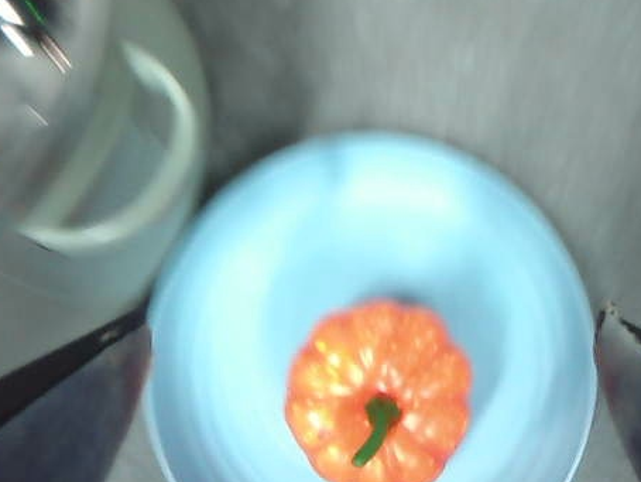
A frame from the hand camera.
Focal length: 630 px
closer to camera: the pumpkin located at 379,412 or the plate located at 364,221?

The pumpkin.

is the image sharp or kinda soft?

It's fairly soft and blurry overall.

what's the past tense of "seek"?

sought

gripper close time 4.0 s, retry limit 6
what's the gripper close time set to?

4.0 s

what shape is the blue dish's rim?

round

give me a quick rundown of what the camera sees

An orange pumpkin with a green stem sits on a light blue dish, with dark gripper tips at the left and right edges. A pale object with a curved handle and a shiny top is in the upper left. The surface underneath is grey.

